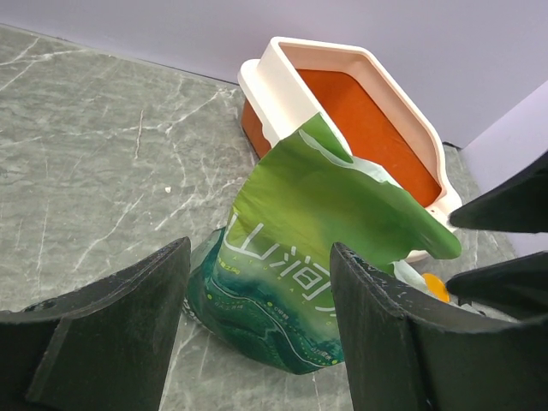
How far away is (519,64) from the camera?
0.74 meters

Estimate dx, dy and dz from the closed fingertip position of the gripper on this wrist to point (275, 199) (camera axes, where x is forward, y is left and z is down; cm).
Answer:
(6.6, -0.7, -2.3)

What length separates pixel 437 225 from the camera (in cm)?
18.2

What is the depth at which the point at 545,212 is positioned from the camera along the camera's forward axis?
24.5 cm

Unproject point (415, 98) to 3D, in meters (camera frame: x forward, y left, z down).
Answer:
(0.788, -0.338, -0.259)

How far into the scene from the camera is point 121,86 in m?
0.55

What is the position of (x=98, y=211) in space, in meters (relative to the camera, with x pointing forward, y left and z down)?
(0.414, 0.218, 0.005)

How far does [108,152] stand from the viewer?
467 millimetres

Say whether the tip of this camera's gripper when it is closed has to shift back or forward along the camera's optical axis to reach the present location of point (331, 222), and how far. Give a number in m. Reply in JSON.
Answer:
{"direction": "forward", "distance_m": 0.066}

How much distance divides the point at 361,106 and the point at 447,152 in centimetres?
38.5

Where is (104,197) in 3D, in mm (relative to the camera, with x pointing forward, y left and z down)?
(429, 216, -13)

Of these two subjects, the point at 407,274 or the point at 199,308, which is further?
the point at 199,308

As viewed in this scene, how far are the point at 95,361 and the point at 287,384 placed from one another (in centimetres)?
37.1

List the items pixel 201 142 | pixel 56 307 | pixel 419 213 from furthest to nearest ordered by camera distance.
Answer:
pixel 201 142 → pixel 419 213 → pixel 56 307

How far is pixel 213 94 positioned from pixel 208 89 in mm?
14

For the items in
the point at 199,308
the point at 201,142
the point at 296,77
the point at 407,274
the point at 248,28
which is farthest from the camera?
the point at 248,28

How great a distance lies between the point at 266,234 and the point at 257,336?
0.14 m

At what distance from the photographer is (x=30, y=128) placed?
1.441 ft

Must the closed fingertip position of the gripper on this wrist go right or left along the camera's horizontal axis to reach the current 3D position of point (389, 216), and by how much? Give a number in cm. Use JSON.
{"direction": "right", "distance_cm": 7.1}

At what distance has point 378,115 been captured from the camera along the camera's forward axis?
63.4 cm

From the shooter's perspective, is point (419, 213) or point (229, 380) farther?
point (229, 380)

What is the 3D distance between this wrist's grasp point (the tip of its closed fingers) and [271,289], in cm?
13.9

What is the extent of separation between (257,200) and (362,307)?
0.14 m

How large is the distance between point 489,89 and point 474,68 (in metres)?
0.09

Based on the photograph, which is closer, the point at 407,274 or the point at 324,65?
the point at 407,274

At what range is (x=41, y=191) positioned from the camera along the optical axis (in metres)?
0.40

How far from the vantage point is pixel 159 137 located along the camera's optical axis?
52.0 cm
